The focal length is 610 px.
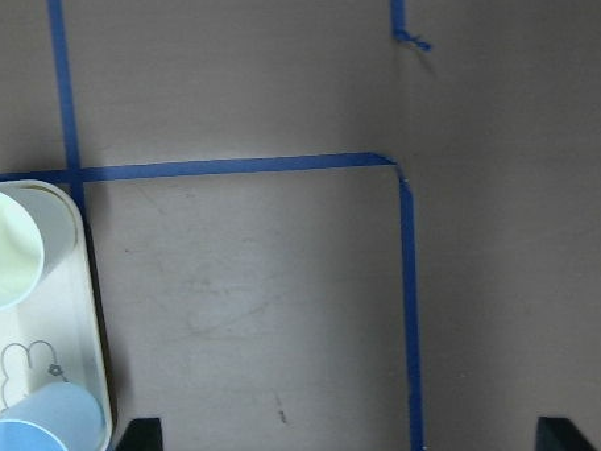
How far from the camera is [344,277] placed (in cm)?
44.6

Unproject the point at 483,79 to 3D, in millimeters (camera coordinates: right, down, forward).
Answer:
(127, -101, 418)

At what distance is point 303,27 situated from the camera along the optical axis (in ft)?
1.358

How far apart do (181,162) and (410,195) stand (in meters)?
0.165

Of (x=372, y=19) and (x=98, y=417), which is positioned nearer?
(x=372, y=19)

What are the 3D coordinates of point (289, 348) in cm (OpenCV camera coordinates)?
(-0.8, 9.2, 45.7)

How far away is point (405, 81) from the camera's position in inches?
16.51

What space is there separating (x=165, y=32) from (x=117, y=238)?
0.149 m

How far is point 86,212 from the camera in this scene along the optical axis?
0.441m

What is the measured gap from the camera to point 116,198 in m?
0.438

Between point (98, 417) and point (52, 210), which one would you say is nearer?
point (52, 210)

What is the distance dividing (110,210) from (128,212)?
0.013 metres

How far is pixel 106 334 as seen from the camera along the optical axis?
0.457m

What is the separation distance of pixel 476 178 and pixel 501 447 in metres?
0.208

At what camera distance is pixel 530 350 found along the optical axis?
1.489 feet

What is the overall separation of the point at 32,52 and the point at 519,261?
375 mm

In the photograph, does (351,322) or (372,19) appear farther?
(351,322)

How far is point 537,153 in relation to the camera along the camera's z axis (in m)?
0.427

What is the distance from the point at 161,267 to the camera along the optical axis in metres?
0.447

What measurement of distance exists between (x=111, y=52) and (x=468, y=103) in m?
0.250

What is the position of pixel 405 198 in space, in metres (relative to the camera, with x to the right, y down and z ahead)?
(0.075, -0.019, 0.434)
